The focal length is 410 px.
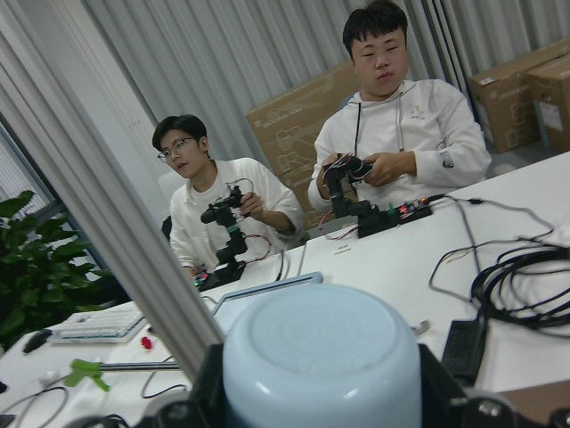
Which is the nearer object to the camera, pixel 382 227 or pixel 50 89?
pixel 50 89

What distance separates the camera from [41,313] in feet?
8.60

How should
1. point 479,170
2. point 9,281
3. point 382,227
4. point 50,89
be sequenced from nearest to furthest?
point 50,89 < point 382,227 < point 479,170 < point 9,281

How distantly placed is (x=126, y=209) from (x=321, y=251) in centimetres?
76.7

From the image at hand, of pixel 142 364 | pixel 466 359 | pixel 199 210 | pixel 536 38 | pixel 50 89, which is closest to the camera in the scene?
pixel 50 89

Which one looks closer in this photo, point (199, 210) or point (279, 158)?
point (199, 210)

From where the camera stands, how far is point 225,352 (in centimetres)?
12.4

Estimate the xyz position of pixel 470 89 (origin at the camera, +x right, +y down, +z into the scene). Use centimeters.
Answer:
(132.0, -89.3, 297.1)

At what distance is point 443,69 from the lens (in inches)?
117.75

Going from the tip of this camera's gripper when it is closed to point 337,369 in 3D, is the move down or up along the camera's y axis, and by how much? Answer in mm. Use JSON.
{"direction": "up", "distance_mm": 17}

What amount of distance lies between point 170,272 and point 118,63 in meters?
3.37

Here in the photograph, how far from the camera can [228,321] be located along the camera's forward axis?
3.169ft

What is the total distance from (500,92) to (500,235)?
84.23 inches

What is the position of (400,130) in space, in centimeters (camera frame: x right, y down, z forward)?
(36.5, -26.8, 133.4)

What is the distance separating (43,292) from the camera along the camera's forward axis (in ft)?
8.82

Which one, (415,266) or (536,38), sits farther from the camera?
(536,38)

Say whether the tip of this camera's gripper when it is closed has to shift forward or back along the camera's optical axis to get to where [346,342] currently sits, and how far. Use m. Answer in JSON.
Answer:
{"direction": "back", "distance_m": 0.044}

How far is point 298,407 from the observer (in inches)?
3.97

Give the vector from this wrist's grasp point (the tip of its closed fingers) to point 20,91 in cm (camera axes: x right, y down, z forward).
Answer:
(-25.2, -16.8, 21.1)

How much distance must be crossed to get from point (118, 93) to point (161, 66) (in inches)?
16.98

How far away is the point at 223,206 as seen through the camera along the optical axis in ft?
3.94

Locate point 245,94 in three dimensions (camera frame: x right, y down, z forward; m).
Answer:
(-0.329, -0.942, 3.283)

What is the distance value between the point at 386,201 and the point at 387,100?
13.29 inches

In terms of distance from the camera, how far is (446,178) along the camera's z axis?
1262 mm

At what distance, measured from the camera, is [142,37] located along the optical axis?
10.614 feet

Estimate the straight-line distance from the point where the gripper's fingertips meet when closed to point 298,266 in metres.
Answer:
0.96

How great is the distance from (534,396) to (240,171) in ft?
4.38
